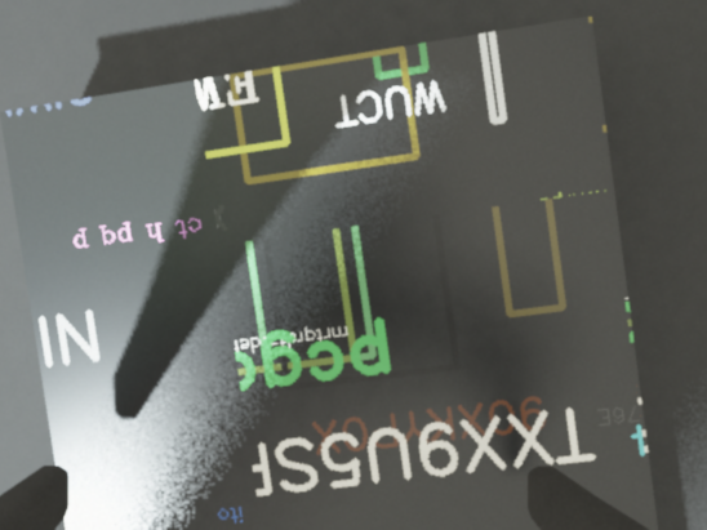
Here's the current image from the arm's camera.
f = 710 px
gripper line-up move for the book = right 0.8 cm, then up 3.6 cm
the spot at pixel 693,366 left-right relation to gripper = right
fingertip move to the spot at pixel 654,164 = right 8.3 cm, then up 6.3 cm, then forward 3.4 cm
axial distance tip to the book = 1.2 cm
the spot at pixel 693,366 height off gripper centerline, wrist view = up 1.6 cm
